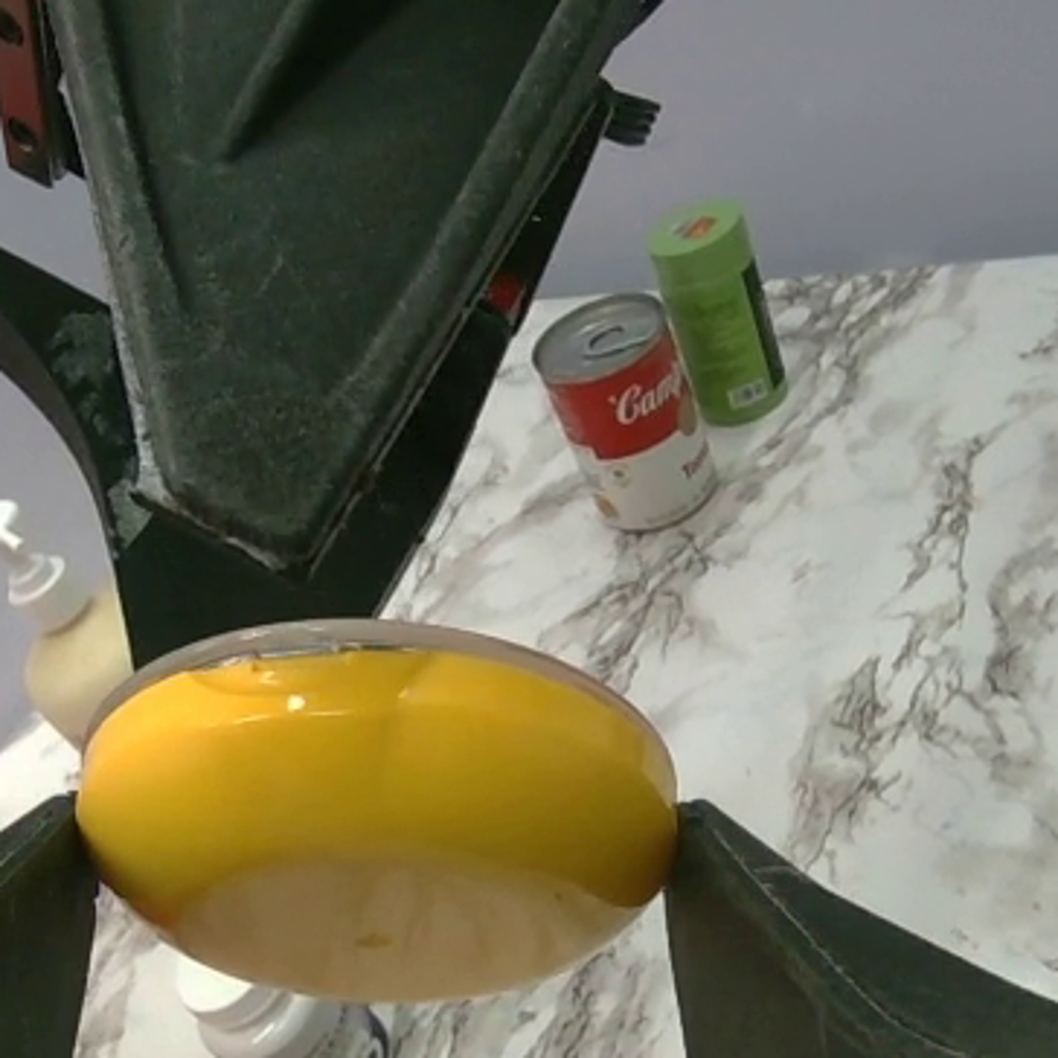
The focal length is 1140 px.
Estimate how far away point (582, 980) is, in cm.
43.2
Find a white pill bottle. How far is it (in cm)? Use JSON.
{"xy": [315, 1053], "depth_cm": 40.5}
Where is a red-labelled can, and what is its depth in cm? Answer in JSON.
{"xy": [611, 367], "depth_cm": 53.1}
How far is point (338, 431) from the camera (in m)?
0.089
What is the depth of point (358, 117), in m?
0.099
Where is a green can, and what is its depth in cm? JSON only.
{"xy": [701, 251], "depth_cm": 55.7}
